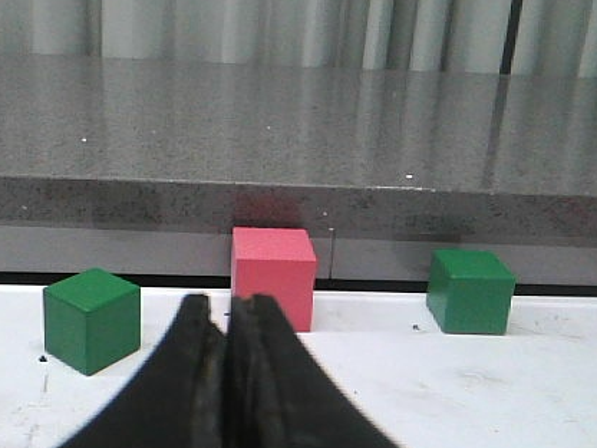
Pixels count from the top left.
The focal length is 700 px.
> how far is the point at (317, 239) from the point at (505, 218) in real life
0.155 m
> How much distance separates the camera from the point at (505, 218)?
0.603 m
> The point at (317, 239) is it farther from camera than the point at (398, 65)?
no
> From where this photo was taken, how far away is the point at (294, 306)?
0.533 m
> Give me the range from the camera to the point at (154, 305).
0.562 m
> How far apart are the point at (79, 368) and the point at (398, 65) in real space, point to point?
0.904 m
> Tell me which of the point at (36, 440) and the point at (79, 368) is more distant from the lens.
the point at (79, 368)
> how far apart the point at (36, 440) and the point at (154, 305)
0.173 m
